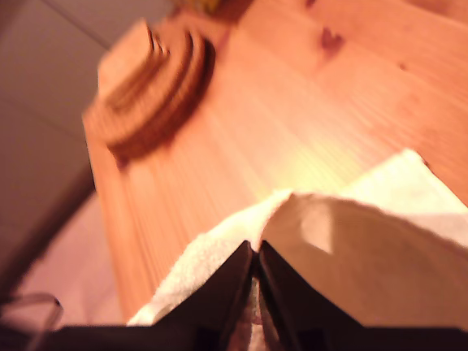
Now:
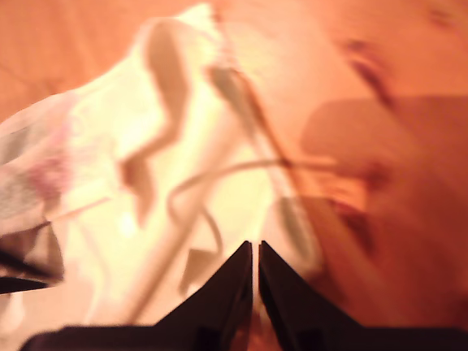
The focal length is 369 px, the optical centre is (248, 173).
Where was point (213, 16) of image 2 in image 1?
[422, 162]
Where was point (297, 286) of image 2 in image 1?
on the gripper
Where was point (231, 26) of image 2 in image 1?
[449, 170]
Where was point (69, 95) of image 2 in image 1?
hidden
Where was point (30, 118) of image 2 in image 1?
hidden
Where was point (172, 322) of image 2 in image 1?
on the gripper
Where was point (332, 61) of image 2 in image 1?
out of view
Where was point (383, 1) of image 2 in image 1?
out of view
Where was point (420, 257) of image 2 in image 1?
out of view
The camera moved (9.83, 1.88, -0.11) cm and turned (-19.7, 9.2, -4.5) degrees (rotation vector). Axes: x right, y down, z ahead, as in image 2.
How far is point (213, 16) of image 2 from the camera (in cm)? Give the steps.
In image 1: (422, 162)
Lens distortion: small
Corrected for the turn = (422, 162) rotated by (19.7, -9.2, 4.5) degrees = (368, 45)
Parallax in x = 368 - 213 = 155 px
Pixels from centre = 368 - 248 = 120 px
Depth = (focal length * move right - pixels from centre * move ahead) / parallax = (369 * 9.83 - 120 * (-0.11)) / 155 = (3627.27 - (-13.2)) / 155 = 3640.47 / 155 = 23.5 cm
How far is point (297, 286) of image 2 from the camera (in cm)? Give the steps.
In image 1: it moves with the camera, so can't triangulate
Depth: about 9.6 cm
